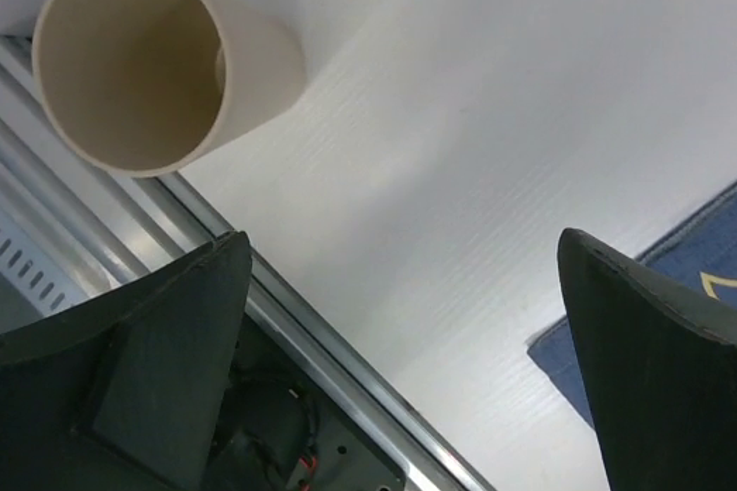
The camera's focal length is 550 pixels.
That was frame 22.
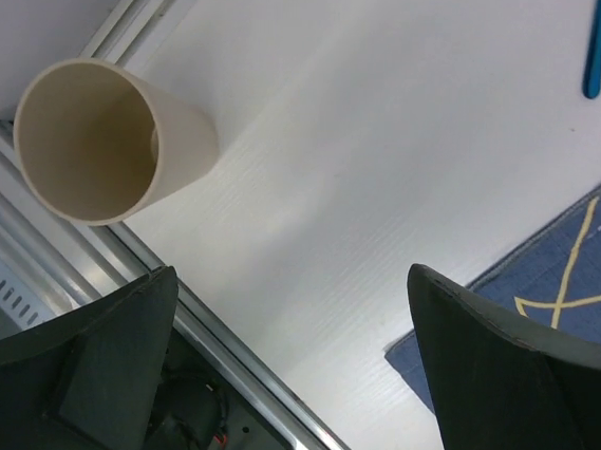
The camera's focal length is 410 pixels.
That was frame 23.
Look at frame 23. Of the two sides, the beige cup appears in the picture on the left.
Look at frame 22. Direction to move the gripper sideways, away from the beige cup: right.
